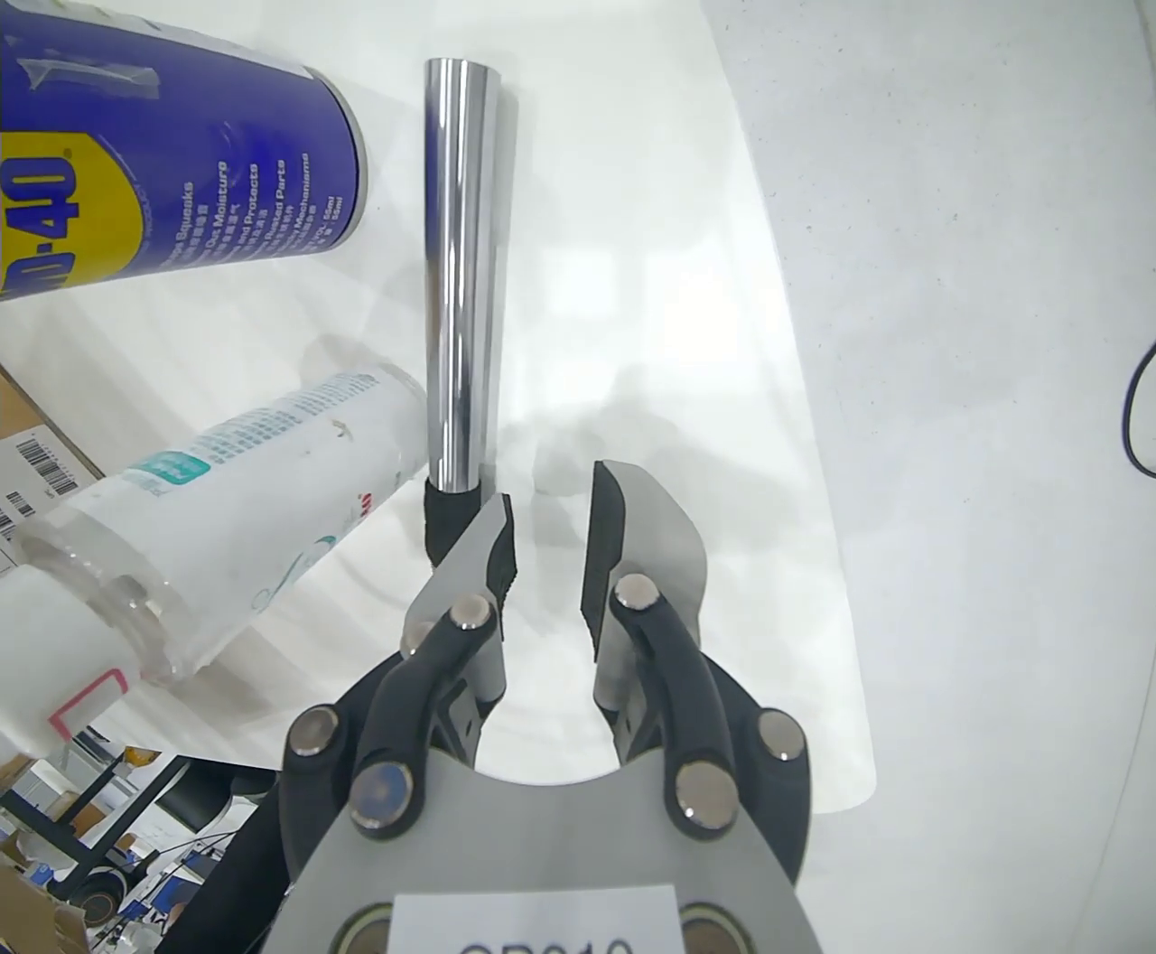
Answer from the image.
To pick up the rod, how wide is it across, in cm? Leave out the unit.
1.7
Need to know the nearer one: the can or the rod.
can
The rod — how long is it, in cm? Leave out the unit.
10.8
